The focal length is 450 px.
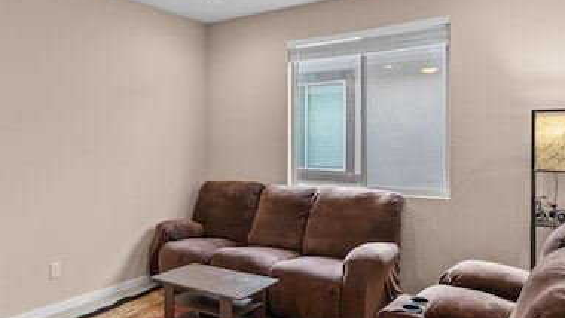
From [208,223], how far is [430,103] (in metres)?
2.40

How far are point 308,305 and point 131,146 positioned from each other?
217 centimetres

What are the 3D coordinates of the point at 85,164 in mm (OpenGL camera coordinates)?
(-1702, -45, -3694)

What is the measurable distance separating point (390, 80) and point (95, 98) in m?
2.63

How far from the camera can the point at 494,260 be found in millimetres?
3590

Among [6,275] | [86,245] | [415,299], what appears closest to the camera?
[415,299]

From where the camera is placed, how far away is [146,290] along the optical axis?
4.05m

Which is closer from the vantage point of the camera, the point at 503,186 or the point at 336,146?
the point at 503,186

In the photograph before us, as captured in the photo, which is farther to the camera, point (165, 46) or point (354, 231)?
point (165, 46)

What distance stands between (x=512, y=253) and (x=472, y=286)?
98cm

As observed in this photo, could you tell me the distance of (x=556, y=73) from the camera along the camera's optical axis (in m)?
3.39

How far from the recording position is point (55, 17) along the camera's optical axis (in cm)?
342

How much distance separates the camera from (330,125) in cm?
444

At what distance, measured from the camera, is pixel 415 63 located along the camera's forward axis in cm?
400

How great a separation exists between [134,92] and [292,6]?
178 centimetres

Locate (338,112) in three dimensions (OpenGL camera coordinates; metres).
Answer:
(0.53, 0.46, -4.41)

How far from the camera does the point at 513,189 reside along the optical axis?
3.53 metres

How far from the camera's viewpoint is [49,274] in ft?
11.2

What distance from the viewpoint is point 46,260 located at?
3.39 meters

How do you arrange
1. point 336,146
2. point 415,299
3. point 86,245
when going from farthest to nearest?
point 336,146
point 86,245
point 415,299

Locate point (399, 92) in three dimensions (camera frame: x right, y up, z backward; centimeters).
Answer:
(102, 59, -409)

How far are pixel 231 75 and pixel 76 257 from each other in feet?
8.08

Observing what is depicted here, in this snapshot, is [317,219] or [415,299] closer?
[415,299]
